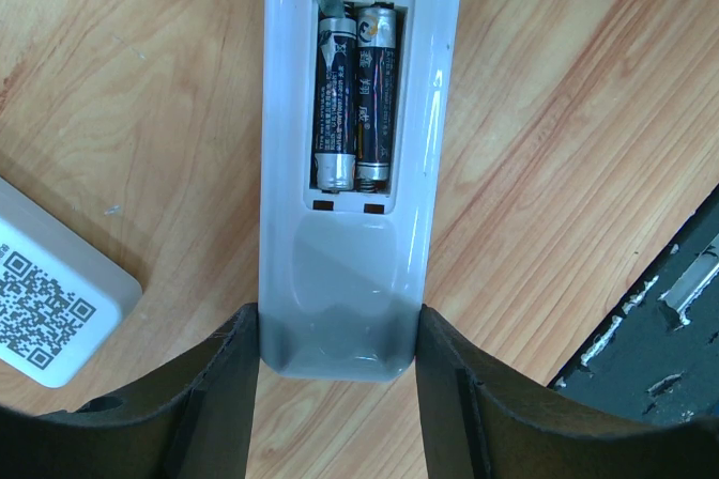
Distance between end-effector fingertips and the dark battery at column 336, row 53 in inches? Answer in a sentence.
From the end effector fingertips to the dark battery at column 336, row 53 it is 3.0in.

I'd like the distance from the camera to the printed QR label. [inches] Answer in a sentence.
In camera coordinates, the printed QR label has a depth of 4.9in.

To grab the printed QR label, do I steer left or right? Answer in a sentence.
The printed QR label lies to the gripper's left.

